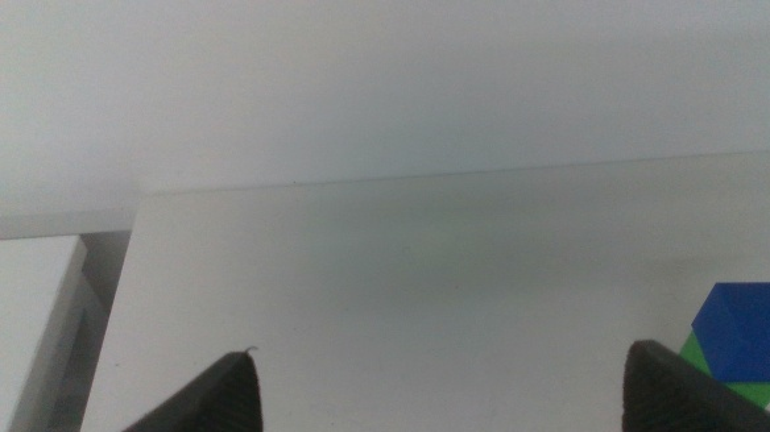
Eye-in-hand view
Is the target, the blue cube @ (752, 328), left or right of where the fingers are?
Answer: right
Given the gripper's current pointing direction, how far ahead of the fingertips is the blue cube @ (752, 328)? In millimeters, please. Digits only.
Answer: 244
